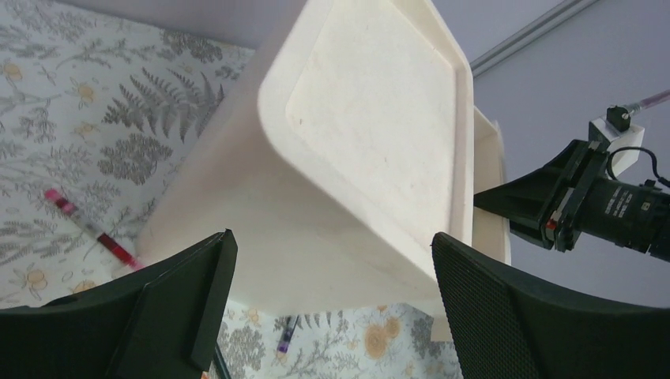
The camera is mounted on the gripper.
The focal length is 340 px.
**I need to know whether the marker at (x=68, y=208) is less than 600 millimetres from the hand's fingertips. Reply YES or NO.**
YES

**In this picture, the purple pen at (x=282, y=347) is left of the gripper or right? Reply in plain English.**
Going by the photo, left.

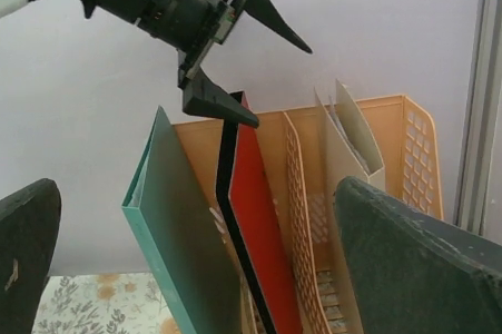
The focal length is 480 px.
**I need to know whether the teal folder at (x=166, y=210) is less than 630 millimetres from the hand's fingertips. Reply YES or NO.**
YES

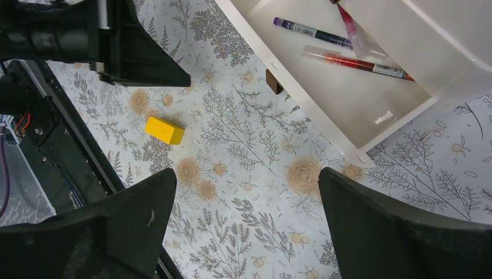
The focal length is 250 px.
**I need to know whether the drawer at (x=357, y=103) is less than 500 millimetres from the hand's fingertips. Reply YES or NO.**
YES

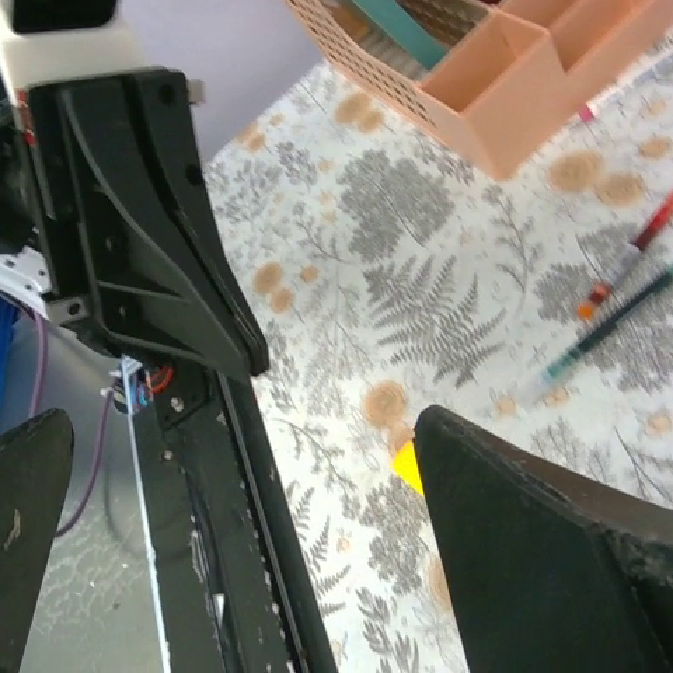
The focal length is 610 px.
**I need to know whether the marker at (x=557, y=372) is less than 200 millimetres from the hand's fingertips. Reply YES or NO.**
NO

